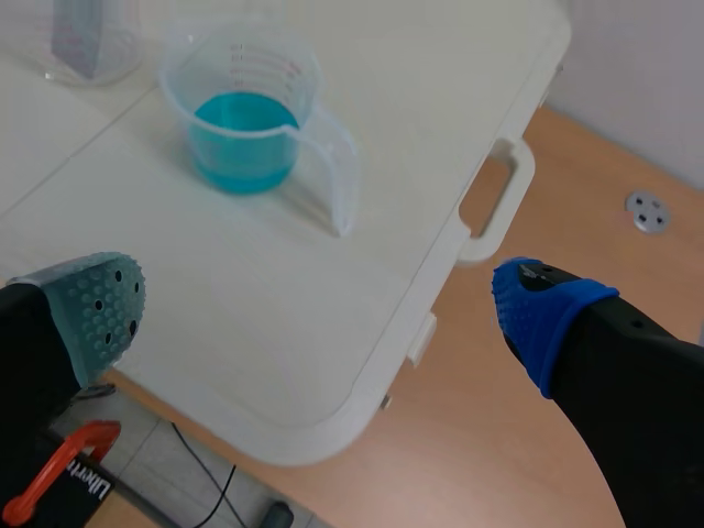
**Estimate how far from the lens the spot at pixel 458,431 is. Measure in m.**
0.51

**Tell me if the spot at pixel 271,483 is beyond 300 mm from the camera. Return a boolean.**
True

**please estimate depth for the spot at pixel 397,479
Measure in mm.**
475

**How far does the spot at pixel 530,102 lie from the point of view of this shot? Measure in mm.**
414

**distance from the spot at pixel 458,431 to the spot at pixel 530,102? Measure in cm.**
37

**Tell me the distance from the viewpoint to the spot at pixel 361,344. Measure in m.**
0.29

